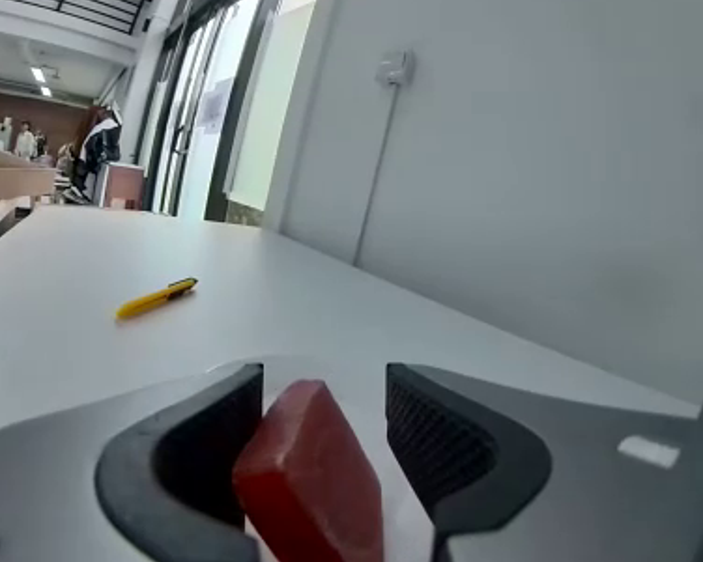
- estimated depth of pixel 146,318 (centimeters): 21.9
- depth gap pixel 247,12 vs pixel 520,236 (centimeters): 103.8
- direct distance the pen at 156,299–pixel 503,79 (centimeters): 71.2
